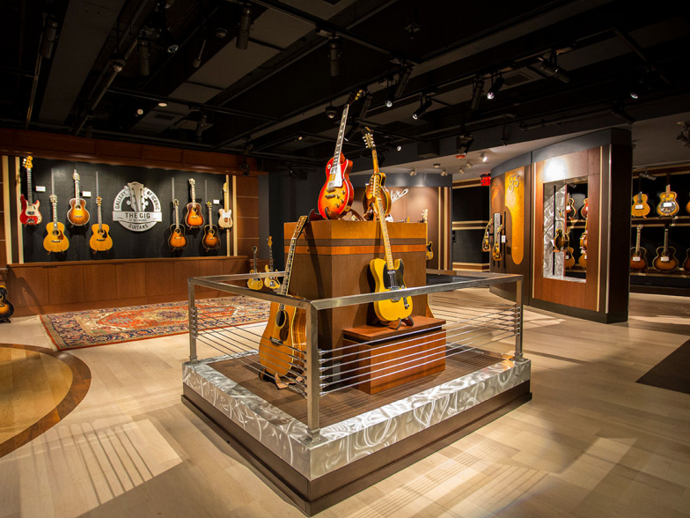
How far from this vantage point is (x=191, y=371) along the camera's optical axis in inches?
111

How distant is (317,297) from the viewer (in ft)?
8.48

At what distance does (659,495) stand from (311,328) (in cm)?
181

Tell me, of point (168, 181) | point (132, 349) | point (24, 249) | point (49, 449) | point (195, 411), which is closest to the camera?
point (49, 449)

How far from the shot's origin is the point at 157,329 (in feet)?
17.2

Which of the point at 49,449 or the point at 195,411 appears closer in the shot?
the point at 49,449

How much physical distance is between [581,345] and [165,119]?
23.4 feet

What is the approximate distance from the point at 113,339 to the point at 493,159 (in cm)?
754

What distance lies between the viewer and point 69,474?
2.03 m

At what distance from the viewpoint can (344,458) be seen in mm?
1875

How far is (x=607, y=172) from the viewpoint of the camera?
6.05m

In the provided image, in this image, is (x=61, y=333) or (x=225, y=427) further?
(x=61, y=333)

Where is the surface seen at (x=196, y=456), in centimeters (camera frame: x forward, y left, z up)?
(222, 83, -111)

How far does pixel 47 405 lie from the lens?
2.86 metres

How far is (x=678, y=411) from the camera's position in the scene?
2960 millimetres

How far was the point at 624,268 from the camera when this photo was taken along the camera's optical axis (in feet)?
20.4

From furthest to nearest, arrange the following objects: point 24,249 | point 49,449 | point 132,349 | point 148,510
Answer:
point 24,249
point 132,349
point 49,449
point 148,510

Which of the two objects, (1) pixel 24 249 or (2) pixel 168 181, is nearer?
(1) pixel 24 249

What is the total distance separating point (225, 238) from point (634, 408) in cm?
750

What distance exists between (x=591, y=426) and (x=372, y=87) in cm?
425

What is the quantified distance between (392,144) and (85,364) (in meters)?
6.17

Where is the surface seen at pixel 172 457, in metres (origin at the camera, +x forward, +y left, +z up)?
(2.21, 0.97, -1.11)

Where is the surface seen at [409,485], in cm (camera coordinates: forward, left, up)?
(200, -31, -111)
